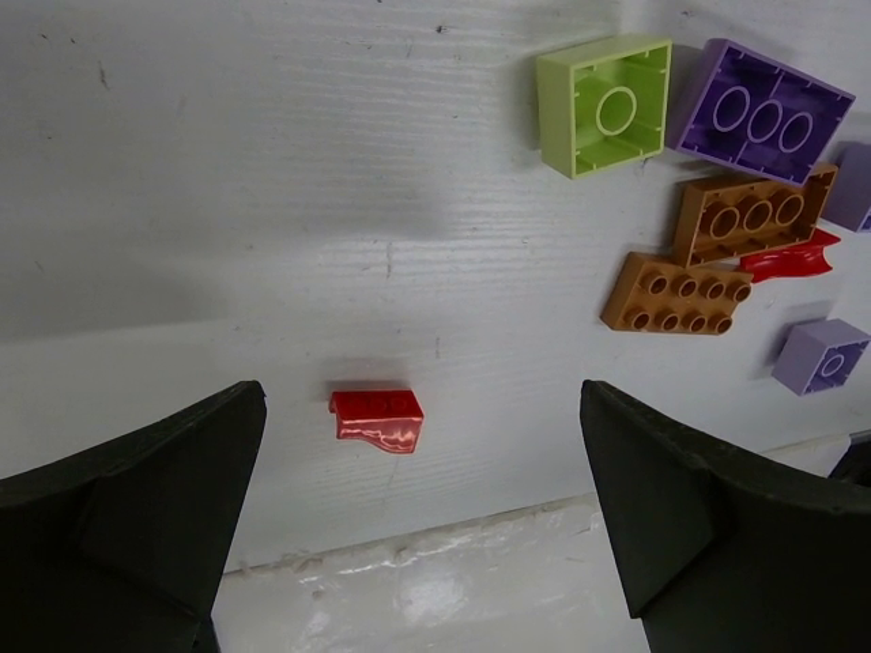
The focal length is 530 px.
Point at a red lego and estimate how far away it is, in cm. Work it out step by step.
Pixel: (385, 418)
Edges: (338, 421), (422, 421)
Size in pixels = 422 - 338 = 84 px
Physical size ~ 3.1 cm
Distance = focal length * physical size / size in pixels = 530 * 3.1 / 84 = 19.6 cm
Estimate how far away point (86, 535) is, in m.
0.078
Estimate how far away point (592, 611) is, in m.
0.370
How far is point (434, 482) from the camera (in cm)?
24.4
